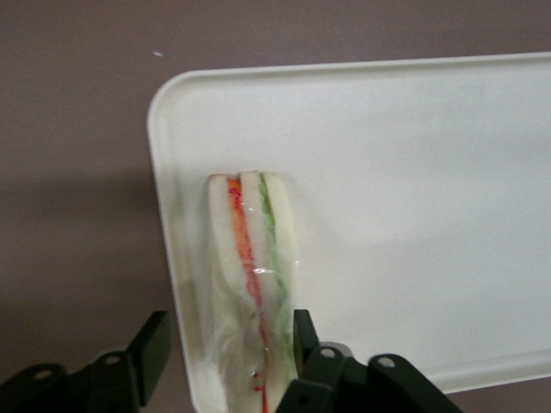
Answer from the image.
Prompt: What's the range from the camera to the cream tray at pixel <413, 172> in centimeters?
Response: 24.9 centimetres

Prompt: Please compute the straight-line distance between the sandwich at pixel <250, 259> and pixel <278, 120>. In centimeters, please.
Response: 10.1 centimetres

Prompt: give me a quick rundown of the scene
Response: A wrapped sandwich with red and green fillings lies near the left edge of a white tray on a brownish surface. Two black gripper fingers come in from the bottom, one off the tray's left side and the other over it by the sandwich.

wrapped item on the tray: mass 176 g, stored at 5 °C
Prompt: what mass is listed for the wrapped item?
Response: 176 g

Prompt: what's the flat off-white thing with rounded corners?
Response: a tray

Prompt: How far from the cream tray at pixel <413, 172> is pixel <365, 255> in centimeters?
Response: 7.2 centimetres

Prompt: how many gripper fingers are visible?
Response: two

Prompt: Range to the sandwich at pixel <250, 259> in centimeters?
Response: 18.5 centimetres

